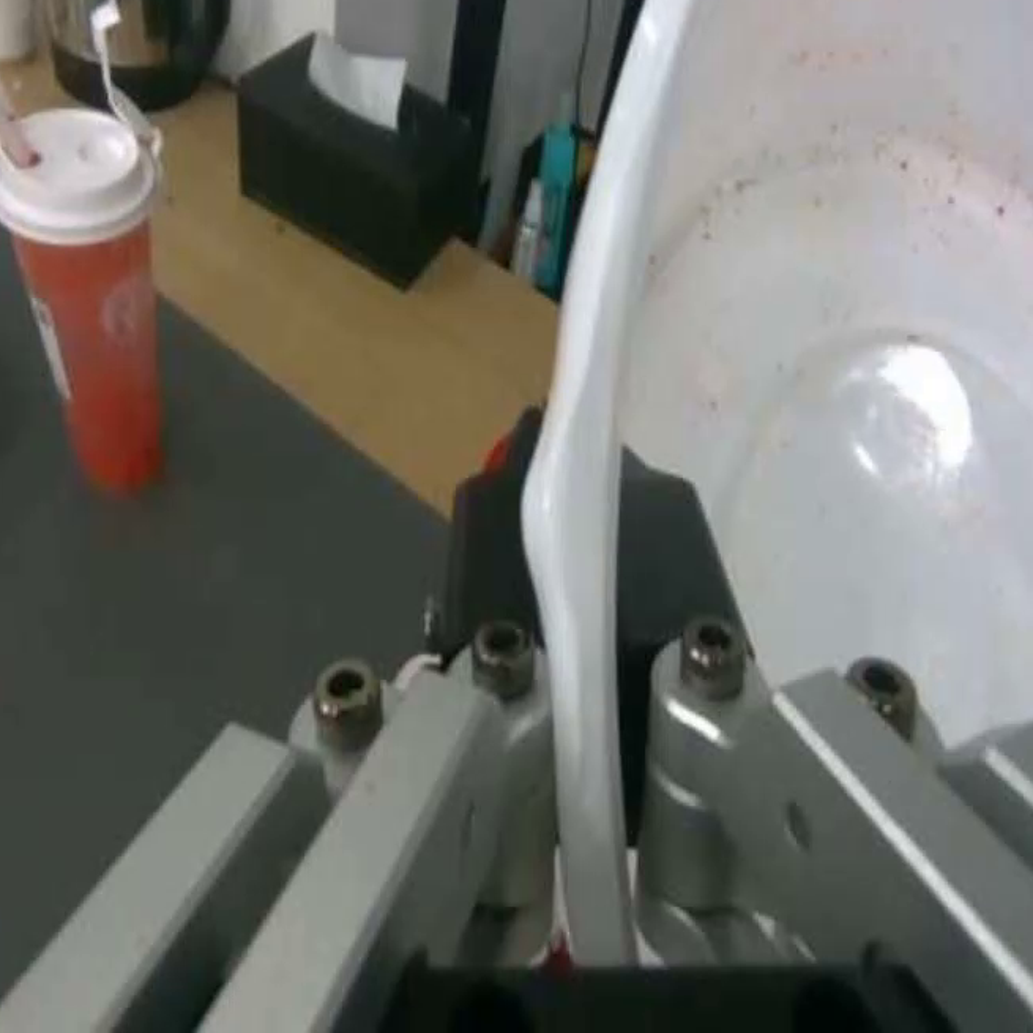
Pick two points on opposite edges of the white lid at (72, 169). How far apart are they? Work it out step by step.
Physical size ≈ 8.1 cm
Edges: (65, 245), (79, 110)
Size in pixels = √((79 - 65)² + (245 - 110)²) = 136 px
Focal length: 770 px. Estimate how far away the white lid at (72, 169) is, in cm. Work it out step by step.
Distance from the camera = focal length × physical size / size in pixels = 770 × 8.1 / 136 = 45.9 cm
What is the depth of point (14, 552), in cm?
51.5
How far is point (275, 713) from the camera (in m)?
0.491
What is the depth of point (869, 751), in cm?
7.4
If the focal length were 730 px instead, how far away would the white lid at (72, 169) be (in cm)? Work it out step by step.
Distance from the camera = focal length × physical size / size in pixels = 730 × 8.1 / 136 = 43.5 cm
